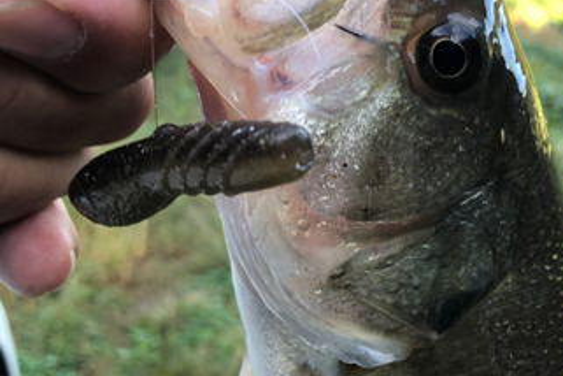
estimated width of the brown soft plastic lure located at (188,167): 14 mm.
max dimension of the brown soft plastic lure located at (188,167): 48 mm.
